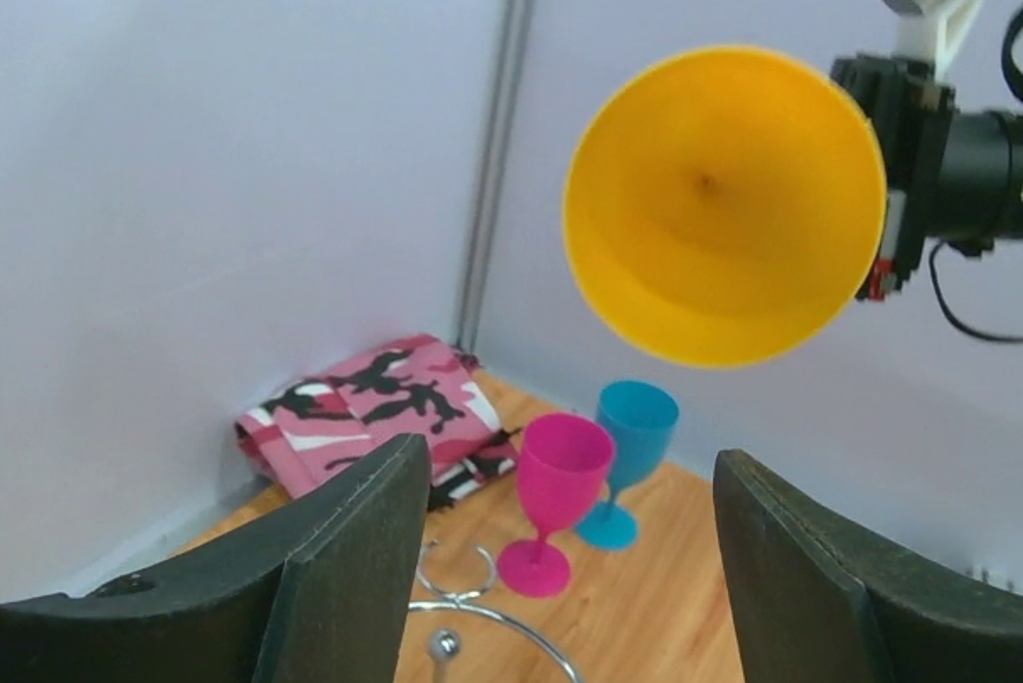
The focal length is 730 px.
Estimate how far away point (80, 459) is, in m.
0.572
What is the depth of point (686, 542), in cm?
80.5
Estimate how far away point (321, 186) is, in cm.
69.1
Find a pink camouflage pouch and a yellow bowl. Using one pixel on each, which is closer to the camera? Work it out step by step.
Pink camouflage pouch: at (401, 390), depth ≈ 78.9 cm
Yellow bowl: at (723, 203), depth ≈ 20.1 cm
Compare the depths: 20.1 < 78.9
Closer to the camera: yellow bowl
